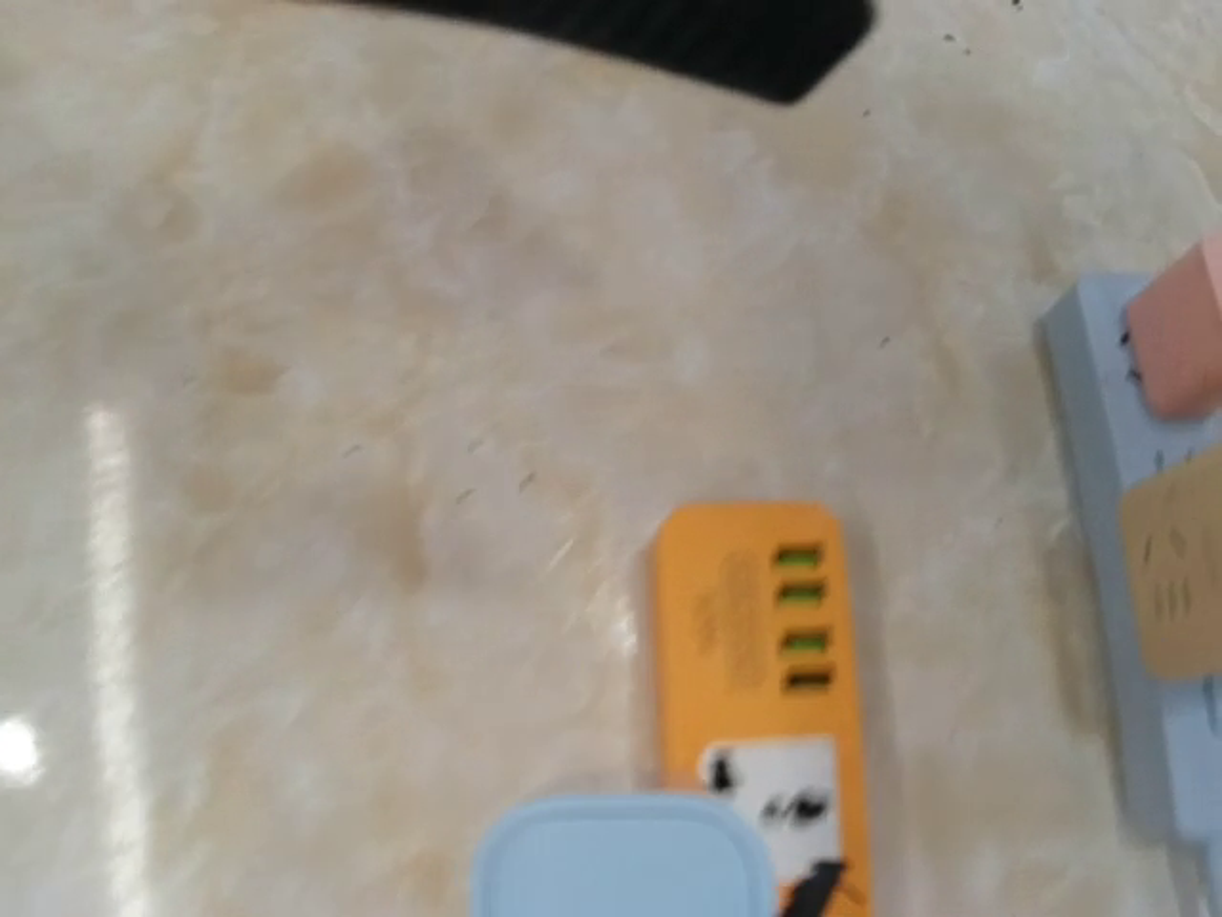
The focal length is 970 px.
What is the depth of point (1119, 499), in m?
0.269
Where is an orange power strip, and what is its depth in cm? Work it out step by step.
Position in the image: (757, 663)
Edges: (659, 717), (857, 706)
Size in the image = sqrt((857 - 659)^2 + (717 - 706)^2) = 198 px
Physical size: about 5.1 cm
Depth = focal length * physical size / size in the image = 970 * 5.1 / 198 = 25.0 cm
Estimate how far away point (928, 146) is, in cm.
33.2
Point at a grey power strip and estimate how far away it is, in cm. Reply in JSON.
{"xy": [1121, 444], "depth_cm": 27.2}
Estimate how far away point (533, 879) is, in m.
0.081
